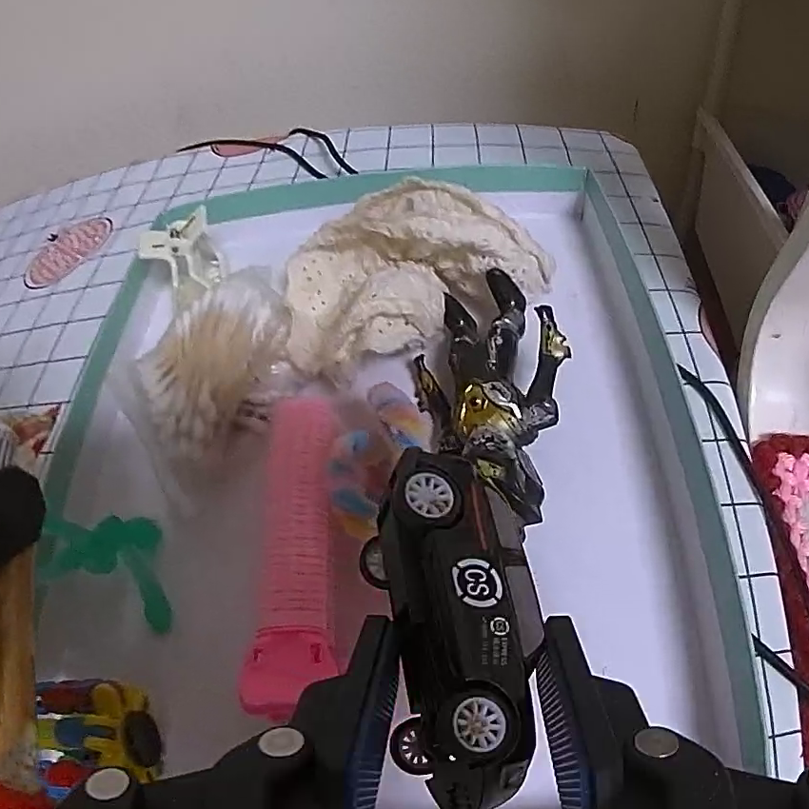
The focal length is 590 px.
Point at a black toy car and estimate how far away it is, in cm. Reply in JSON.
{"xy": [447, 548], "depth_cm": 10.8}
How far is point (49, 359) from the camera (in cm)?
25.1
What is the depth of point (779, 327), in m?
0.218
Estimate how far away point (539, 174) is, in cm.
26.7
